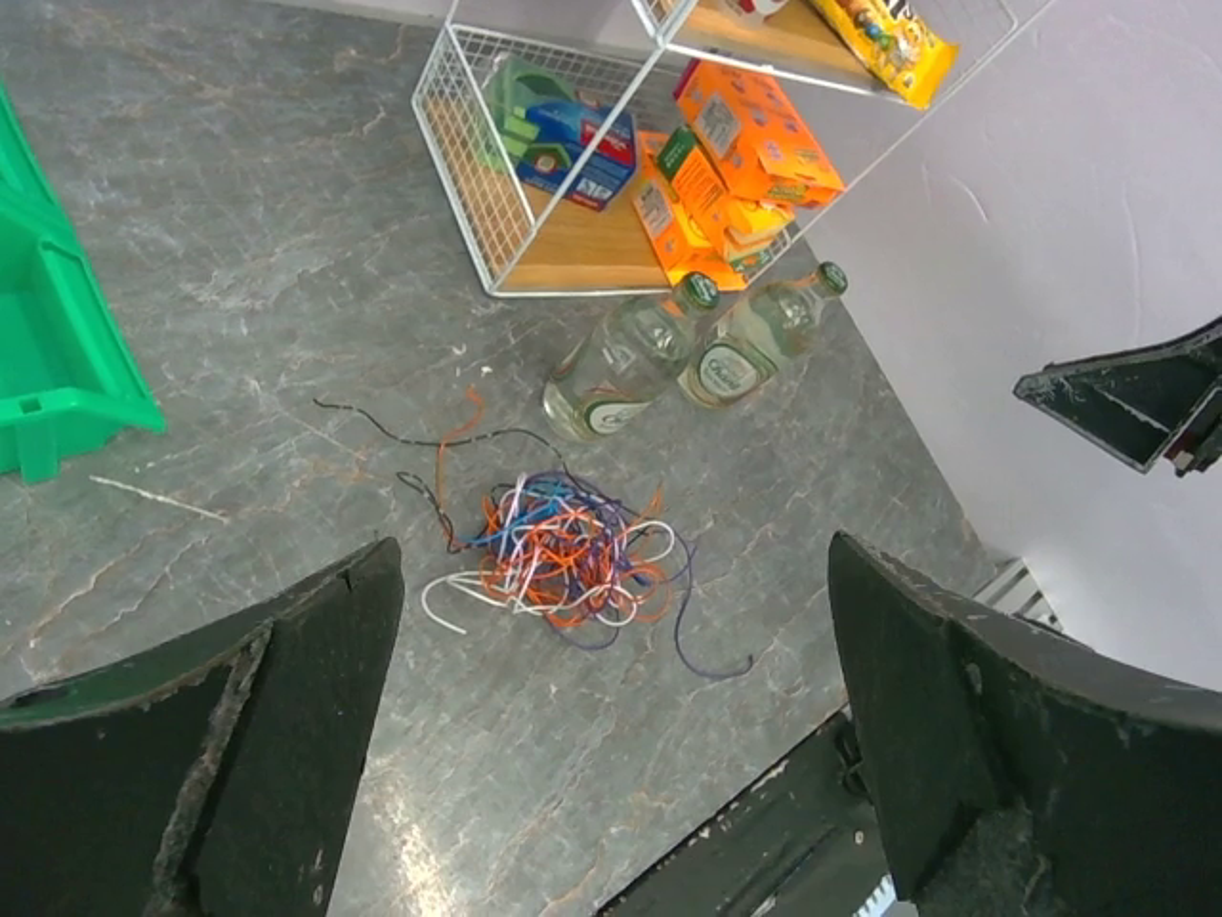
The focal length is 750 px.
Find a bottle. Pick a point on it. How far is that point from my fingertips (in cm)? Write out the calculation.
Where the fingertips would meet: at (611, 558), depth ~ 14.9 cm
Bottle: at (642, 342), depth ~ 47.9 cm
Ahead = object depth - fingertip depth = 47.9 - 14.9 = 33.0 cm
Right of the fingertips ~ 1.5 cm
Down from the fingertips ~ -9.4 cm
Distance = sqrt(ahead**2 + right**2 + down**2) = sqrt(33.0**2 + 1.5**2 + (-9.4)**2) = 34.3 cm
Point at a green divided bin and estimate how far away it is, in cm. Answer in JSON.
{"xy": [79, 344], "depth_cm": 37.1}
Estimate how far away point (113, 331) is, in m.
0.388
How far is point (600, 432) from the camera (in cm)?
54.7
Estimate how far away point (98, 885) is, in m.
0.066
